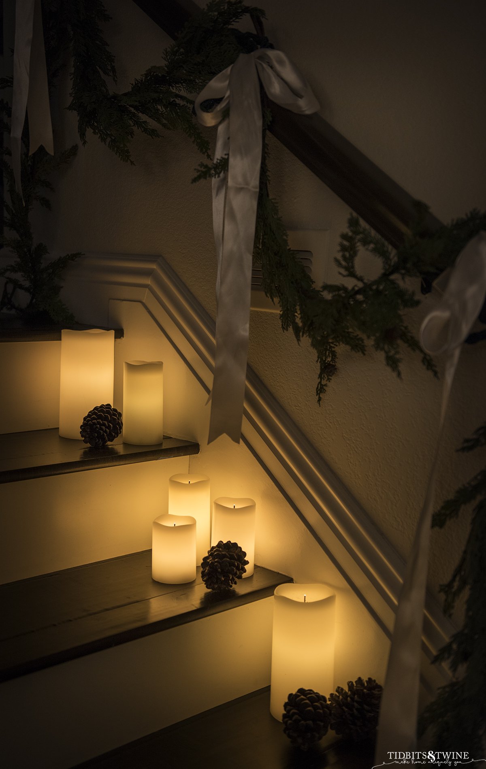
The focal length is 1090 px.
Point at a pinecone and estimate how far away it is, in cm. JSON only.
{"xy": [356, 709], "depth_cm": 157.2}
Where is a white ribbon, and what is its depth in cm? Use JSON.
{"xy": [241, 211], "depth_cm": 164.1}
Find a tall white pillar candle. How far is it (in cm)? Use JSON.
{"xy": [302, 643], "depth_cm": 161.6}
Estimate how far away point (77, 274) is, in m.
2.126
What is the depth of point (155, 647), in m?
1.601
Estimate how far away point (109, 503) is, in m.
1.820
